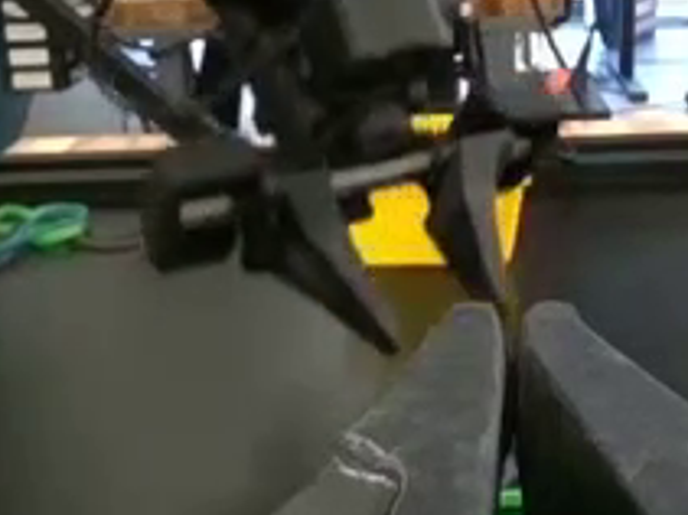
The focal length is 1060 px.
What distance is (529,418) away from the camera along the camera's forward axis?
3.62 inches

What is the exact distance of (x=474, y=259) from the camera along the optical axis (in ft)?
1.451

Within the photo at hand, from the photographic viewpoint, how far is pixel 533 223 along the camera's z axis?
2.257 ft

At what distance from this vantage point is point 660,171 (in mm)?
768

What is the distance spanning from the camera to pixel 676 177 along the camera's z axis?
2.518 ft

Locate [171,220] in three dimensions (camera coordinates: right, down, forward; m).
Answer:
(-0.067, -0.015, 0.423)

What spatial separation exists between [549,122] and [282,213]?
5.22 inches

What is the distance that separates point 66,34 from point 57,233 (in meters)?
0.196

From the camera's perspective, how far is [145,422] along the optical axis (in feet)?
1.559

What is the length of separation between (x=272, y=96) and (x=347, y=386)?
5.49 inches

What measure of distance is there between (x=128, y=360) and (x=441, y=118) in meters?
0.192

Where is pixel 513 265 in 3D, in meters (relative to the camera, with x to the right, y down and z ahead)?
(0.100, 0.004, 0.619)

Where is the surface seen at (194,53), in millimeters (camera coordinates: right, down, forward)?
(-247, -341, 1770)

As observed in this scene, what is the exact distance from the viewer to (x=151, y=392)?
19.66 inches

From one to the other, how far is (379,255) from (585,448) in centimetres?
55.4

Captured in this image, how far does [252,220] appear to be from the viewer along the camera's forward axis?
0.429m

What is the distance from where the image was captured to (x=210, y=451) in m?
0.449
